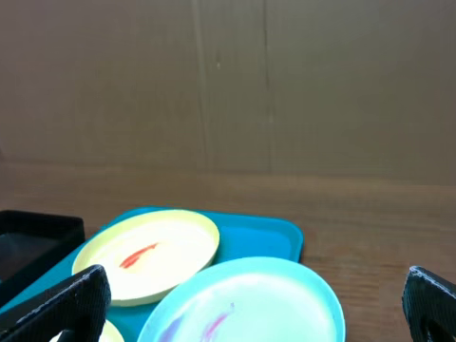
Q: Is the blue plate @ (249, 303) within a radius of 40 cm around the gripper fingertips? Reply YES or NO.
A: YES.
